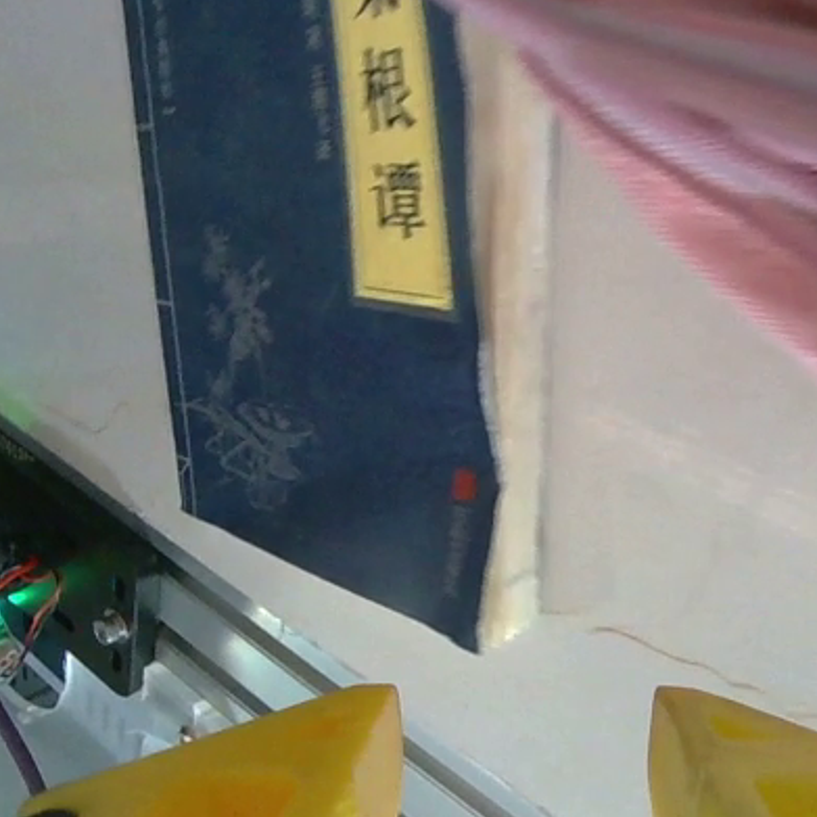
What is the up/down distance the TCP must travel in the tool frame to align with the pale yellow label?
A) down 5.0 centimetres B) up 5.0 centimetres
B

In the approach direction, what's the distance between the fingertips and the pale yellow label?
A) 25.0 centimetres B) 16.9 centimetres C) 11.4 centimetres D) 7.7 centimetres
C

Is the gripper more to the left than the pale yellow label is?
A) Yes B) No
B

